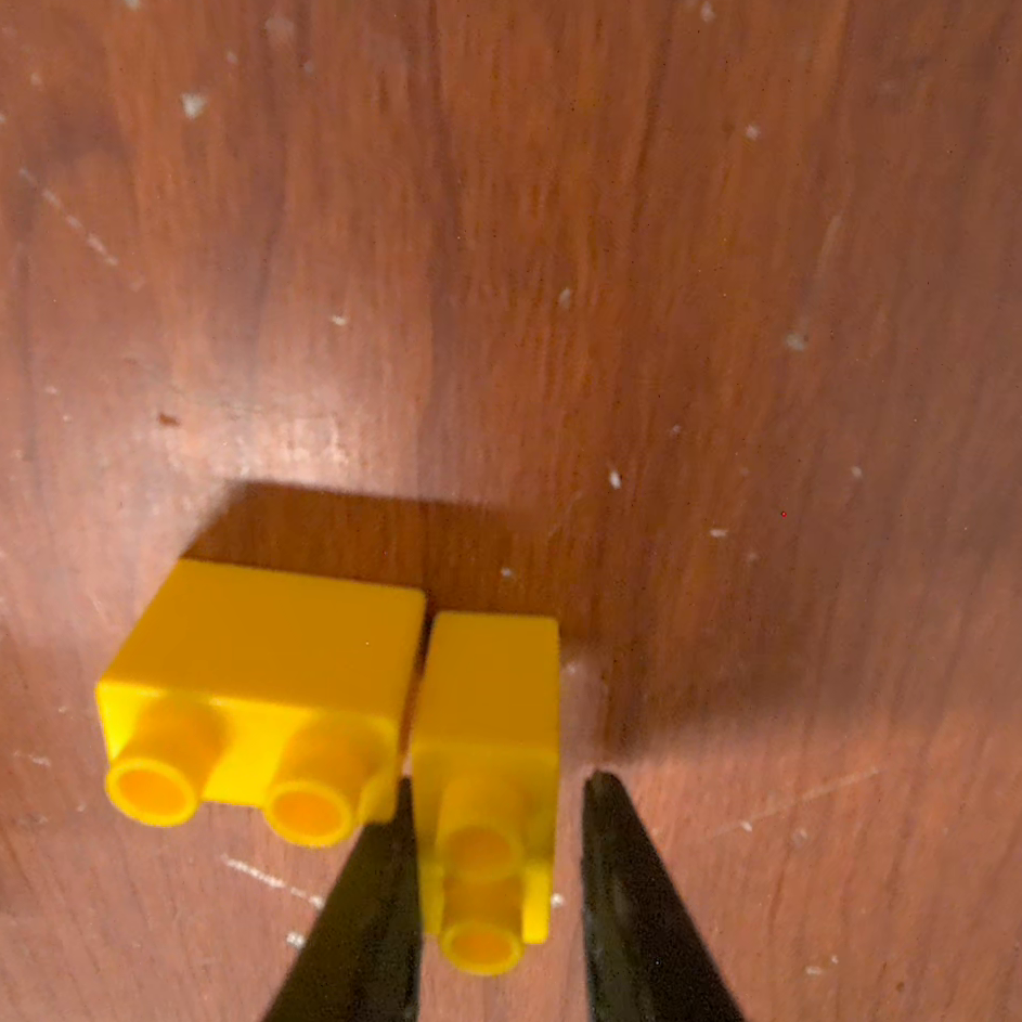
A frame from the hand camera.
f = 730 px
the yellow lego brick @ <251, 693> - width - 0.03 m
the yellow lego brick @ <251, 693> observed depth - 0.07 m
